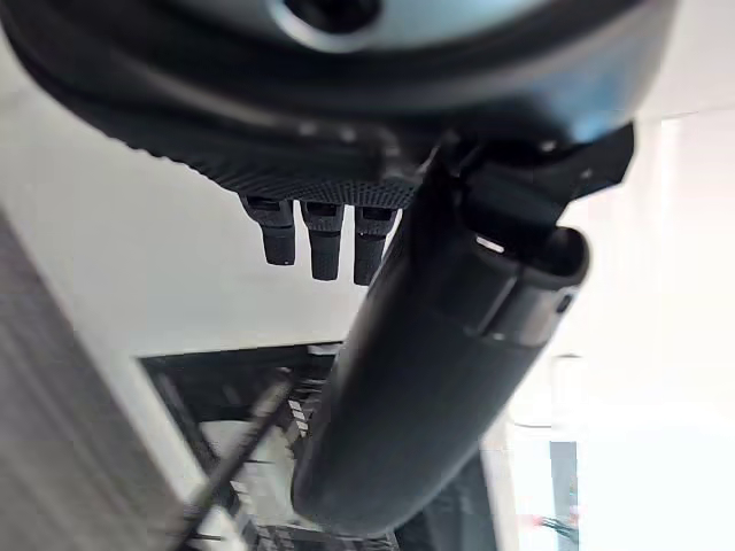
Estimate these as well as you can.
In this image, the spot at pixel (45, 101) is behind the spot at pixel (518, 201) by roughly 0.522 meters.
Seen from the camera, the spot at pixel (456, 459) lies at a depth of 0.078 meters.
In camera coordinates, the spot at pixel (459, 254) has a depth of 0.058 meters.
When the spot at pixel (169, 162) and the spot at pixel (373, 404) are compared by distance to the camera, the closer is the spot at pixel (373, 404).
